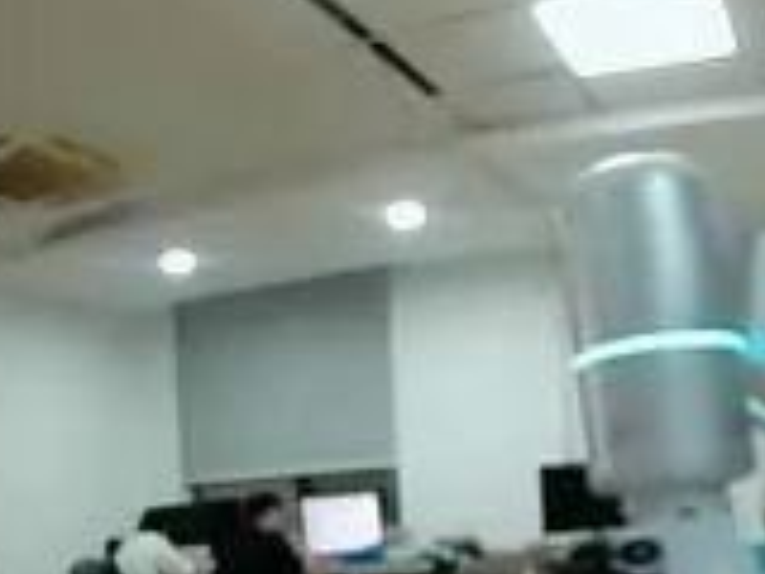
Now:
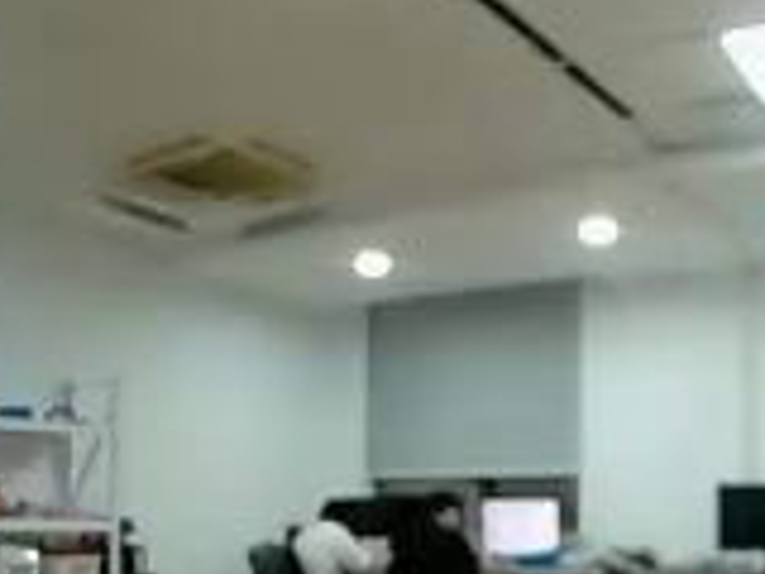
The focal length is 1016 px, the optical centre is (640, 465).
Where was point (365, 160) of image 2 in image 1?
[171, 152]
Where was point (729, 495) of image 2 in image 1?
[550, 477]
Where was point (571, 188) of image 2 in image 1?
[379, 172]
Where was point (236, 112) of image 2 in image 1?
[36, 108]
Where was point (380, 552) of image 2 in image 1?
[202, 560]
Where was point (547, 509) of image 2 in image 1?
[367, 503]
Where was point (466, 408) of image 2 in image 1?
[278, 405]
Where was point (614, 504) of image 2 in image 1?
[434, 494]
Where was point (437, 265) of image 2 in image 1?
[244, 259]
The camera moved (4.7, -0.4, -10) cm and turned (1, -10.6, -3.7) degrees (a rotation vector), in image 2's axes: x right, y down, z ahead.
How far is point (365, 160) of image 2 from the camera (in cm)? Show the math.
Same point in image 1: (171, 152)
Lens distortion: too large to triangulate
Estimated depth ≈ 415.7 cm
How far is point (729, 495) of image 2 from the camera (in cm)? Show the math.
Same point in image 1: (550, 477)
Lens distortion: small
With the camera's turn undone = (550, 477) rotated by (-1, 10.6, 3.7) degrees = (737, 495)
Shift in x = 737 - 729 = 8 px, too small to triangulate
Estimated depth ≈ 502.8 cm
